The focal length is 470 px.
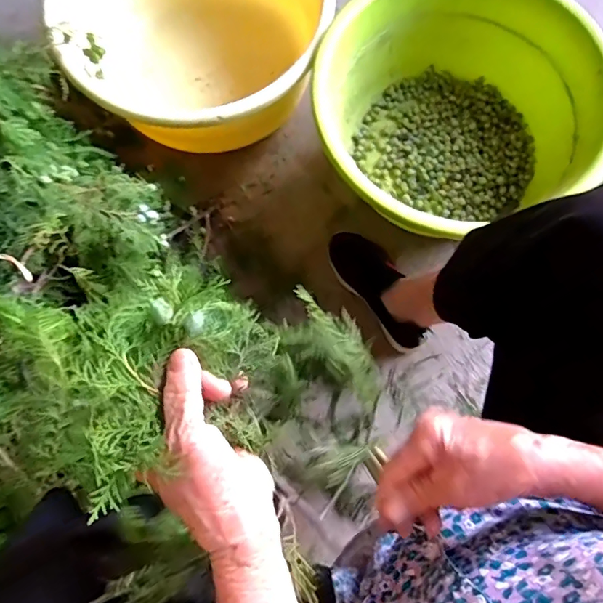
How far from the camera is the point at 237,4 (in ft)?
2.849

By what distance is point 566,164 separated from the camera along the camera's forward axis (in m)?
0.708

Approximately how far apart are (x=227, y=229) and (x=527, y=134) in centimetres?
57.2

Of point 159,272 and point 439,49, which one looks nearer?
point 159,272

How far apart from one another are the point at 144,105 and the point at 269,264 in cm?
40.5

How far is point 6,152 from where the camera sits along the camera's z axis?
23.14 inches

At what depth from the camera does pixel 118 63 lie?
899 mm

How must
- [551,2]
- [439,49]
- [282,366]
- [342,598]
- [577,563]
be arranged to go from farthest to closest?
1. [439,49]
2. [551,2]
3. [282,366]
4. [342,598]
5. [577,563]

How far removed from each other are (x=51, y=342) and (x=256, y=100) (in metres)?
0.444

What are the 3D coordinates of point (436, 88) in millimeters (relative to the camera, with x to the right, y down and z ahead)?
(254, -401, 876)

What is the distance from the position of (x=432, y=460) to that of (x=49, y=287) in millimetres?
600

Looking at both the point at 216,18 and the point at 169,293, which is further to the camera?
the point at 216,18

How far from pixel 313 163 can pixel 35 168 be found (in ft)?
1.439

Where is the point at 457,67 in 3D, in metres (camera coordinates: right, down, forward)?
(0.289, -0.433, 0.860)

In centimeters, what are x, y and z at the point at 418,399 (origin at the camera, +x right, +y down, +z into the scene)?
(11.5, 9.6, 45.4)

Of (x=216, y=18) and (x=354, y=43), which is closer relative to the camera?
(x=354, y=43)

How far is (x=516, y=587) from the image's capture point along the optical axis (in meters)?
0.270

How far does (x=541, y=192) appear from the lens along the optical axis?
0.720m

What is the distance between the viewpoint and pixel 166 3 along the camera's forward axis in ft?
2.854

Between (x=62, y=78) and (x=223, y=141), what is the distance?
253 millimetres

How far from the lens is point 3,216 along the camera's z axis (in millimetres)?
581

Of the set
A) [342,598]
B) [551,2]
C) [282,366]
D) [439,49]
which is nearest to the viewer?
[342,598]

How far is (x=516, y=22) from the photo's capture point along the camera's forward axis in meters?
0.746
